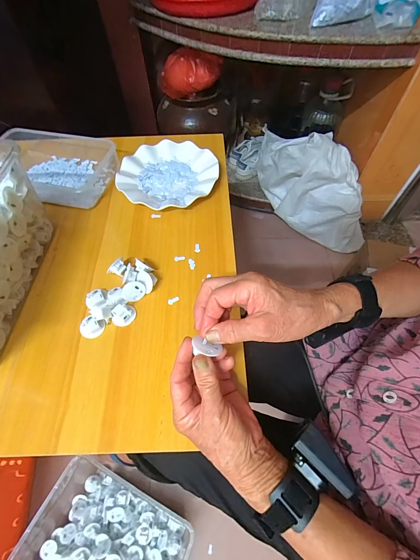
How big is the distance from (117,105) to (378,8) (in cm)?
95.3

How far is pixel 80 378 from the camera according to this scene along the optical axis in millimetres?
352

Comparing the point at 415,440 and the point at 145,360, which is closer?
the point at 415,440

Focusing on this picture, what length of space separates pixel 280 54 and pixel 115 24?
59.7cm

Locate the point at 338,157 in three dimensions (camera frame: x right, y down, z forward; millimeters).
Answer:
(425, -406, 911)

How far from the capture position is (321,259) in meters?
1.035

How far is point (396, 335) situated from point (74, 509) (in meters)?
0.773

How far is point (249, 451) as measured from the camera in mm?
260

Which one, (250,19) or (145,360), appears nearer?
(145,360)

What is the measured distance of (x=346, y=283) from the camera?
0.294 m

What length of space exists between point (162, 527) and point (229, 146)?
52.08 inches

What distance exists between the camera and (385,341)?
32.3cm

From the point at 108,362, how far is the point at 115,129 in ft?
4.046

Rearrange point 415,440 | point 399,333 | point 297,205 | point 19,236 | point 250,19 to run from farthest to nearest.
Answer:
point 297,205
point 250,19
point 19,236
point 399,333
point 415,440

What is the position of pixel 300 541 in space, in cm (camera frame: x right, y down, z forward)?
(7.9, 22.8, 24.0)

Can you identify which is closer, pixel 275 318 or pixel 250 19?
pixel 275 318

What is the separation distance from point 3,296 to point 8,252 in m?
0.058

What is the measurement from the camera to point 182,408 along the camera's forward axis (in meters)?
0.281

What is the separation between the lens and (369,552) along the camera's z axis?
233mm

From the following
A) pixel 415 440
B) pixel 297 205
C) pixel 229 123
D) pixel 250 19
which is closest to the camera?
pixel 415 440

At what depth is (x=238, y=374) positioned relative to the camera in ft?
1.121

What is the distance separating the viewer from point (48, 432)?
1.043 feet

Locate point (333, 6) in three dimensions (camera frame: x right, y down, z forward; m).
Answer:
(0.296, -0.656, 0.658)
